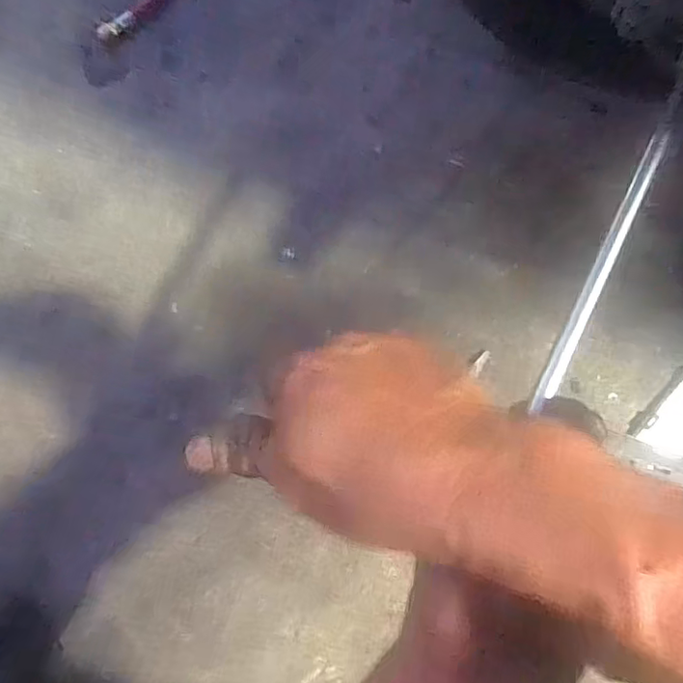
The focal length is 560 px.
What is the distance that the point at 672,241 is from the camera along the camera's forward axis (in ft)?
1.753

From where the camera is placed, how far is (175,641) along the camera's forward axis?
491mm

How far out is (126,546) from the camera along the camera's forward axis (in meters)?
0.522

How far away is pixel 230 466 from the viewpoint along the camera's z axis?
0.769ft

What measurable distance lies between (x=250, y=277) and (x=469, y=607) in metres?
0.399

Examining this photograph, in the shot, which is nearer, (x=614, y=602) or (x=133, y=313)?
(x=614, y=602)

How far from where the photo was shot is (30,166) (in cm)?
56.5

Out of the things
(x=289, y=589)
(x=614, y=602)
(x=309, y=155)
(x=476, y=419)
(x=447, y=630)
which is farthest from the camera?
(x=309, y=155)

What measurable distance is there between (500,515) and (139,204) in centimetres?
50.3

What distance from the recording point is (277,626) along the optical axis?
498 millimetres

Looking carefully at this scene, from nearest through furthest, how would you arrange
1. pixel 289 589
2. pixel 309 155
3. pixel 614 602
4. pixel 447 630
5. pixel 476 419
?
pixel 614 602 < pixel 476 419 < pixel 447 630 < pixel 289 589 < pixel 309 155

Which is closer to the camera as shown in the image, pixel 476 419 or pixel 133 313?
pixel 476 419

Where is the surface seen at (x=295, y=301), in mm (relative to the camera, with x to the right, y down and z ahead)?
(-44, -40, 546)

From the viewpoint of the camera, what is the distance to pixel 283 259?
1.769ft

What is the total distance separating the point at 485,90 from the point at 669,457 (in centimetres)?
41.2

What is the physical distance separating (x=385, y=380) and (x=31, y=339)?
1.519 ft

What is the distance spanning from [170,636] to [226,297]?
0.982 feet

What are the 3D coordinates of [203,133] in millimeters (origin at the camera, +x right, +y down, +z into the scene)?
(-138, -209, 555)

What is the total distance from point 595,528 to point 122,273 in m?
0.501

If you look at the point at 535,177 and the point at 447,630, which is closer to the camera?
the point at 447,630

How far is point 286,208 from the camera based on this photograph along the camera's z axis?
1.816 feet

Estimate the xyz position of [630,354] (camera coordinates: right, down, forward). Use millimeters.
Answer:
(282, 12, 538)

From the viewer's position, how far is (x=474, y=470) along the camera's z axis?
168 millimetres
